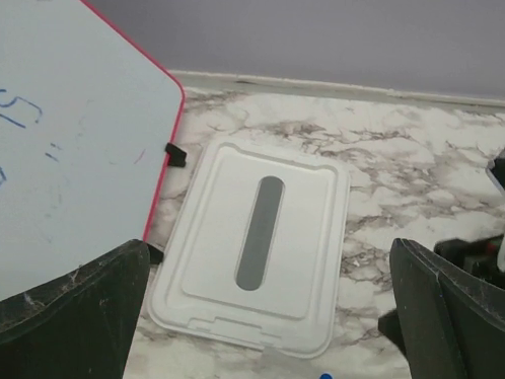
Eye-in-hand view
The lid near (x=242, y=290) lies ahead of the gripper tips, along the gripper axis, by 16.5 cm.
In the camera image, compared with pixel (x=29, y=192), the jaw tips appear lower.
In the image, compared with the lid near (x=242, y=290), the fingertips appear higher.
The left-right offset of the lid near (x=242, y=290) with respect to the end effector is 5.1 cm left.
